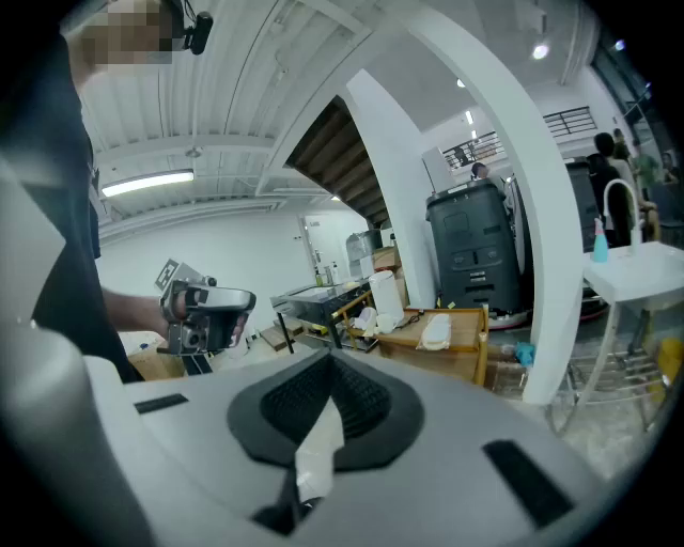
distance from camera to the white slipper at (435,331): 0.5 m
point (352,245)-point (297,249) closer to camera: point (352,245)
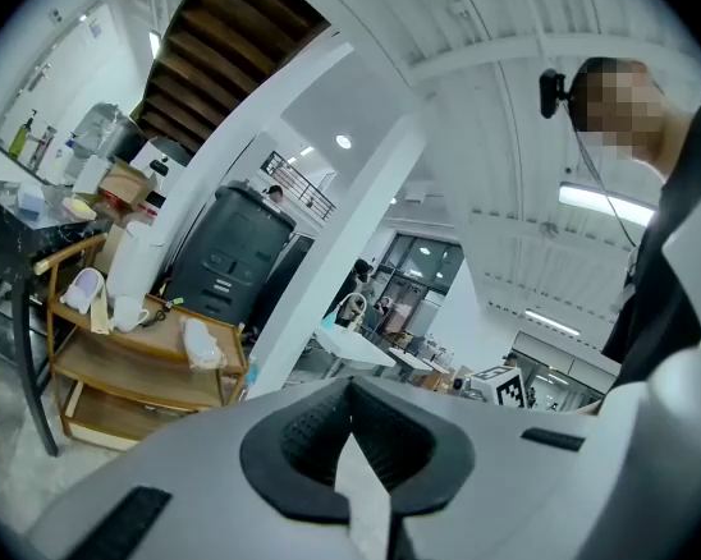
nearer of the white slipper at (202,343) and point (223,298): the white slipper at (202,343)
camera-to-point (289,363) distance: 1.2 m
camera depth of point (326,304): 1.2 m
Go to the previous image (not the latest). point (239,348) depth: 2.3 m
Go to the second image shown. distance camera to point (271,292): 1.6 m
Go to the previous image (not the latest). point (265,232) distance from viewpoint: 3.3 m
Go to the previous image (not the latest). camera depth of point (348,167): 2.2 m
